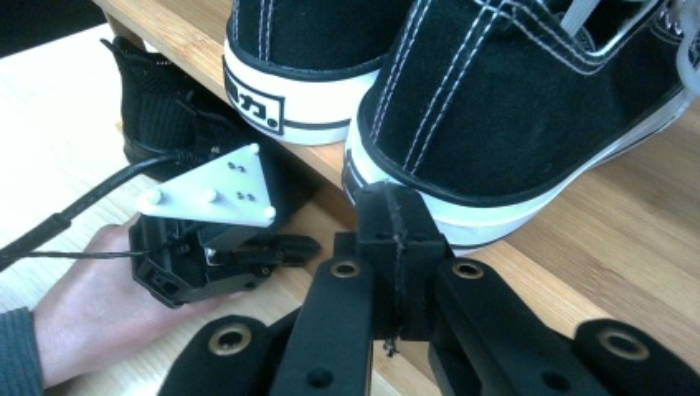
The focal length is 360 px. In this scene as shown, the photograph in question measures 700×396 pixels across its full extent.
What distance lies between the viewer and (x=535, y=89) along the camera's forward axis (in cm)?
9.3

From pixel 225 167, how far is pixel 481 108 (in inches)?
5.76

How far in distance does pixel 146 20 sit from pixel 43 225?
0.126m

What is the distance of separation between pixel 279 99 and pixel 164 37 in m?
0.096

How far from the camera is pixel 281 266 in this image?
303 mm

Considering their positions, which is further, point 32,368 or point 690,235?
point 32,368

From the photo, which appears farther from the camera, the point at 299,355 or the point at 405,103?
the point at 405,103

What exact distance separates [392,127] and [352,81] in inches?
1.00

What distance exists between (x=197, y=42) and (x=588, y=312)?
0.205m

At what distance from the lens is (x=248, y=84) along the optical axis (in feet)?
0.418

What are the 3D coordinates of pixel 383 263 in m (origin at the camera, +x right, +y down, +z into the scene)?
(0.008, 0.015, 0.081)

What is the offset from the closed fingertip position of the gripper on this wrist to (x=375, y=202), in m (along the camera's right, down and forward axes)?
(-0.002, -0.005, -0.017)

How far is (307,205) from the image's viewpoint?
35.2cm

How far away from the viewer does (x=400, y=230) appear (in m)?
0.083

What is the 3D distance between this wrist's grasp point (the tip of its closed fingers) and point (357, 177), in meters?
0.017

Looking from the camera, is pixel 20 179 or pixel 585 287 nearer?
pixel 585 287

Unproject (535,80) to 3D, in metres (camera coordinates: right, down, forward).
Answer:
(0.048, -0.030, 0.092)

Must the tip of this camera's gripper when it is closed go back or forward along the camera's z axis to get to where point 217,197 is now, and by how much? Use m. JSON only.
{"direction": "forward", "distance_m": 0.068}

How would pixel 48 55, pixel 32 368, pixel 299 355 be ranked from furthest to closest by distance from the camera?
pixel 48 55, pixel 32 368, pixel 299 355

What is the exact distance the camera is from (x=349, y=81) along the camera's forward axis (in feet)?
0.415

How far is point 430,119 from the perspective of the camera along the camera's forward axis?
105 millimetres

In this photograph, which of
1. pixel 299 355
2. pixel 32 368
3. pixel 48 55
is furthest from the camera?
pixel 48 55

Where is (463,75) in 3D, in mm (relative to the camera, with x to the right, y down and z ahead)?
(30, -32, 94)

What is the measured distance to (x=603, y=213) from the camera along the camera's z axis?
0.153m

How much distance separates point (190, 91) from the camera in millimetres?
242

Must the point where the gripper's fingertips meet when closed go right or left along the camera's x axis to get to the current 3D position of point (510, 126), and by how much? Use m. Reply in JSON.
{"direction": "right", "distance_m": 0.036}

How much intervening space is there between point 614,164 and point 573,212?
0.148ft
